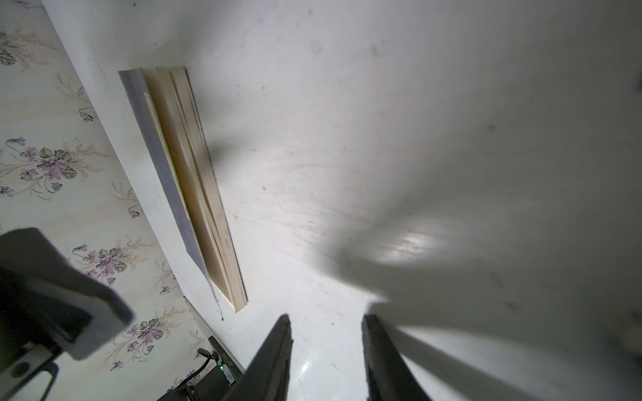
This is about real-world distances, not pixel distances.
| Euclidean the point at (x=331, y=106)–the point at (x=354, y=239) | 4 centimeters |
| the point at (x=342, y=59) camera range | 5 centimeters |
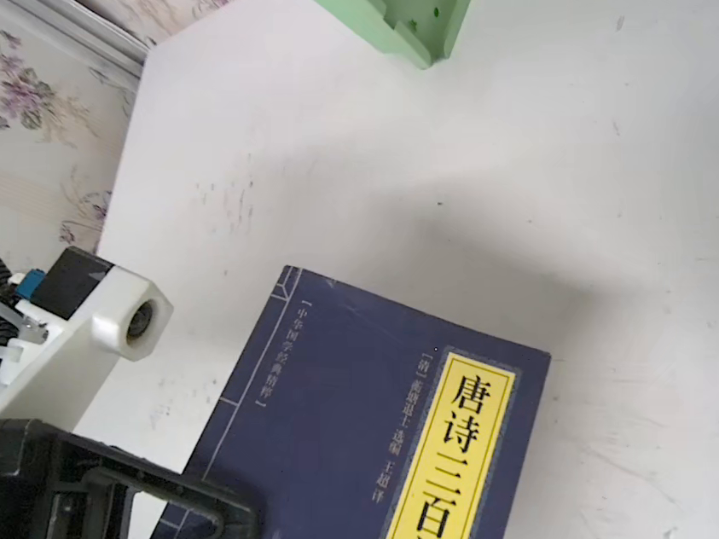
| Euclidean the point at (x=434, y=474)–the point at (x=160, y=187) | 52 centimeters |
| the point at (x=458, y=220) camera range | 36 centimeters |
